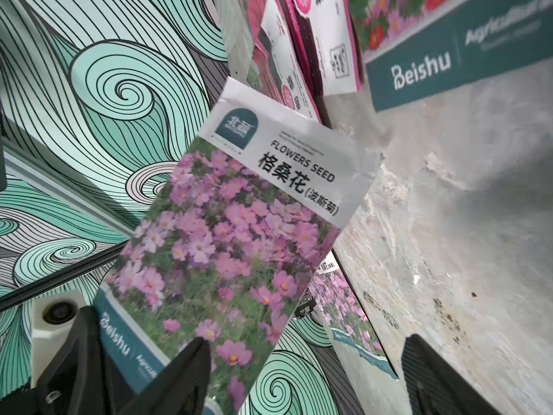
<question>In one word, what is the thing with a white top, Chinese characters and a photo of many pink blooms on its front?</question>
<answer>Packet</answer>
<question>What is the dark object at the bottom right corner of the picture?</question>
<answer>It is a dark finger of the gripper.</answer>
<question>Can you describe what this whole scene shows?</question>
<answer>A packet with pink flowers printed on it is near the dark fingers of a gripper, with more packets around it on a mottled grey surface. Along the left side there is a teal, white and black pattern of swirling lines.</answer>
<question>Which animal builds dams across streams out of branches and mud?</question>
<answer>The beaver</answer>
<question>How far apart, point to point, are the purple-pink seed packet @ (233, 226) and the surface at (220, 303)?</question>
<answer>roughly 1.5 inches</answer>
